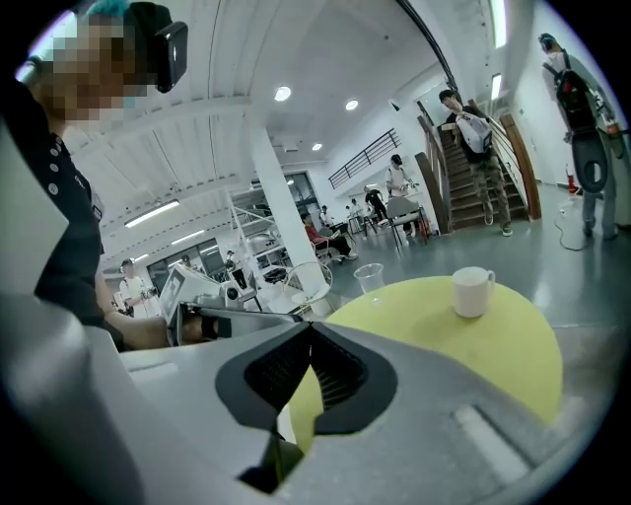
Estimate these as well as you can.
Of the spot at (429, 318) and the spot at (215, 199), the camera is farther from the spot at (215, 199).
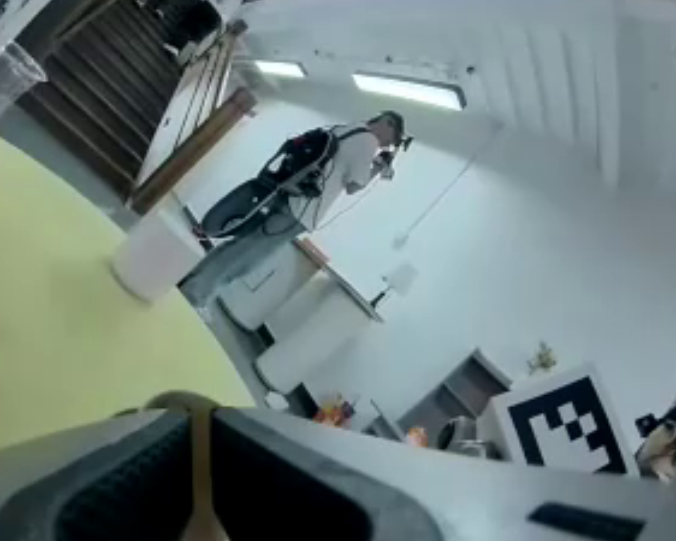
Of the spot at (140, 212) and the spot at (424, 150), the camera is farther from the spot at (424, 150).
